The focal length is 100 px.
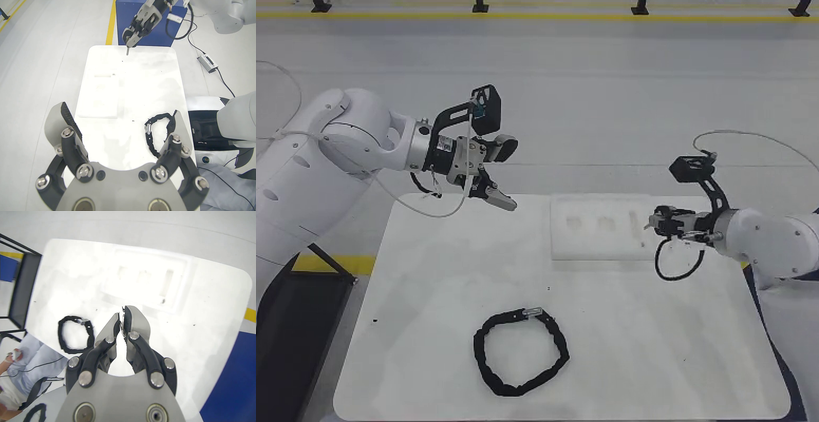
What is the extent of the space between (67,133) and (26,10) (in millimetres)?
3720

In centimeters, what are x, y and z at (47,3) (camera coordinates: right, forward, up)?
(-182.9, 194.2, 235.3)

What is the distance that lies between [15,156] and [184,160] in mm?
1567

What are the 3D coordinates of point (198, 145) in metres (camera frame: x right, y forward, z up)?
(0.564, 0.793, -0.317)

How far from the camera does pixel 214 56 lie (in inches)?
59.47

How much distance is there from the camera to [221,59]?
1.488m

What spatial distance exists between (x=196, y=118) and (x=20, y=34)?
3.067m

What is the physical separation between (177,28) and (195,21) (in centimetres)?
188.8

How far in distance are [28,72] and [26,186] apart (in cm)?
141.2

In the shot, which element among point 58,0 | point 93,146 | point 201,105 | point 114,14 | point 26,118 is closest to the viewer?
point 93,146

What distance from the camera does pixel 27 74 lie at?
1263 millimetres

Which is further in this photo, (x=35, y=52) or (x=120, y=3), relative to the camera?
(x=35, y=52)

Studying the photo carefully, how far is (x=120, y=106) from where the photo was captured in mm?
534

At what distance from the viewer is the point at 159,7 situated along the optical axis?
242mm

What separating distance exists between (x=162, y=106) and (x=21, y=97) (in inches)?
65.42

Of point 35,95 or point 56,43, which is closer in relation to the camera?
point 35,95

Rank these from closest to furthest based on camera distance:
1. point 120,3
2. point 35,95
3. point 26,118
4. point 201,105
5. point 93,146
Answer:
point 93,146 < point 120,3 < point 201,105 < point 26,118 < point 35,95

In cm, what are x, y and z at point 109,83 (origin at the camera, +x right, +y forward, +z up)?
(-10.5, 54.4, 11.9)

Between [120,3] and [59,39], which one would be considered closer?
[120,3]

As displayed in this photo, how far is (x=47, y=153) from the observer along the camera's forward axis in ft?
3.068

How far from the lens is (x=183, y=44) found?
1.587 metres

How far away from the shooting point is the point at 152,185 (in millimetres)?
55

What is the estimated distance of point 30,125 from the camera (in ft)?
3.356
